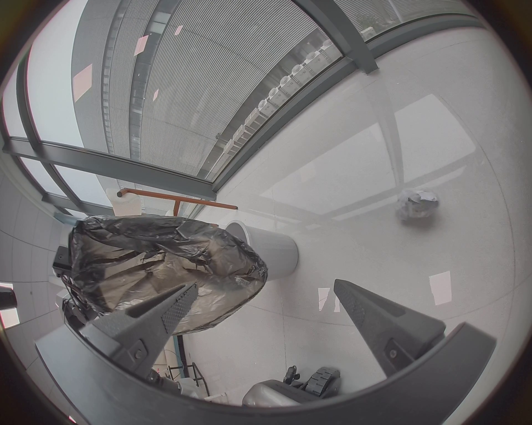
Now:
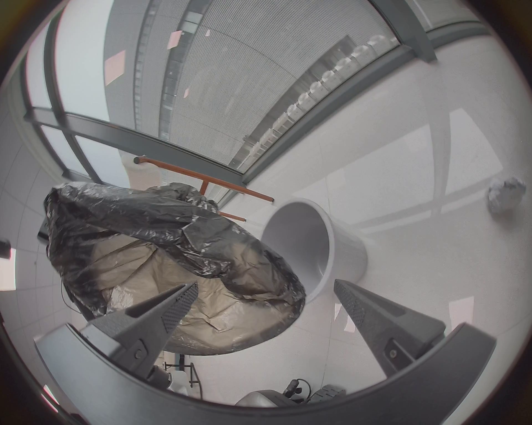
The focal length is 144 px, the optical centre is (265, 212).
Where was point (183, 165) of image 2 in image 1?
[156, 181]
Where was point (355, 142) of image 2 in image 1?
[307, 150]
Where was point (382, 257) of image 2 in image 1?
[331, 252]
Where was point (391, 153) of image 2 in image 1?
[337, 161]
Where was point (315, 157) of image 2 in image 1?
[275, 165]
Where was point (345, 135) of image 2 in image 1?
[299, 143]
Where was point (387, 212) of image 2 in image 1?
[334, 214]
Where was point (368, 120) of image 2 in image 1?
[319, 128]
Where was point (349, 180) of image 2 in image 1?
[303, 187]
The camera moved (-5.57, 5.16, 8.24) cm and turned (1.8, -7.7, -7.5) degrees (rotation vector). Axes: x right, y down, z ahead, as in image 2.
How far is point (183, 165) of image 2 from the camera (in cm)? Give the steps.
Same point in image 1: (156, 181)
Lens distortion: too large to triangulate
Estimated depth ~ 98.9 cm
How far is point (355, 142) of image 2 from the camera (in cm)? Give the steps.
Same point in image 1: (307, 150)
Lens distortion: too large to triangulate
Estimated depth ~ 45.0 cm
